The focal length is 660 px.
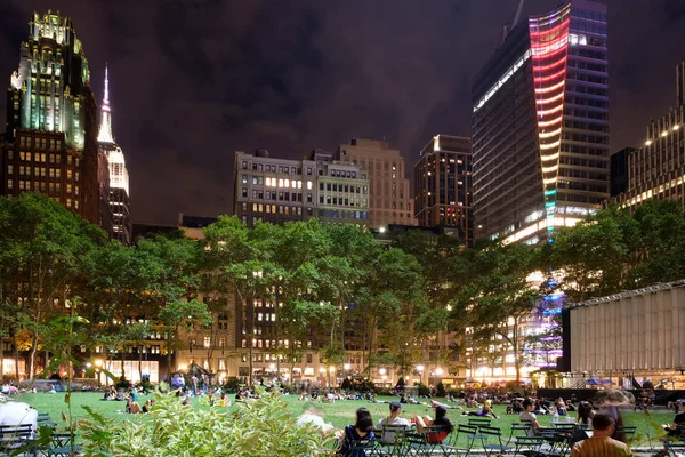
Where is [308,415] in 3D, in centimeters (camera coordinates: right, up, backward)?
(-48, -267, -948)

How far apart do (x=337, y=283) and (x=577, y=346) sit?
23823 millimetres

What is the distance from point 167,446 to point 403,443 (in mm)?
8168

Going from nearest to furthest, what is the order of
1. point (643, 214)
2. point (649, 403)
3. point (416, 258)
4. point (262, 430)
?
point (262, 430)
point (649, 403)
point (643, 214)
point (416, 258)

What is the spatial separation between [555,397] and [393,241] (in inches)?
1454

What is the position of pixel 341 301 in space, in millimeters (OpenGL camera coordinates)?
(-57, -7221, -65938)

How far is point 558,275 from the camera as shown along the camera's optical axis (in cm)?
6044

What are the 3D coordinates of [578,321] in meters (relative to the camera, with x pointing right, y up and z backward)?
(16.54, -6.53, -46.44)

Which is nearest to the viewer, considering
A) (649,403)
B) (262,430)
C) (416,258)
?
(262,430)

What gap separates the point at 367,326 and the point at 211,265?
66.3ft

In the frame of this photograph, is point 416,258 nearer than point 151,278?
No

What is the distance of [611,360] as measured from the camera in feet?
140

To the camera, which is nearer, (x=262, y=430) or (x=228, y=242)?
(x=262, y=430)

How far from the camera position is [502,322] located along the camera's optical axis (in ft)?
208

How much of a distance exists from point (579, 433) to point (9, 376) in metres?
71.3

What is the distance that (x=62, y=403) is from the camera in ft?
115

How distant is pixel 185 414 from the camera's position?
18.6 feet

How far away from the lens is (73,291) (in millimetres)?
66062

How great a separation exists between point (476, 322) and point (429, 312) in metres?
4.39

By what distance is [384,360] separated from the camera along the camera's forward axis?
62.3 meters

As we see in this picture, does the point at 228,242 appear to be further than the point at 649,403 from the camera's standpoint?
Yes

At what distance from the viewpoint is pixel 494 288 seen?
60906mm

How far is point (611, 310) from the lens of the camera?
4275cm
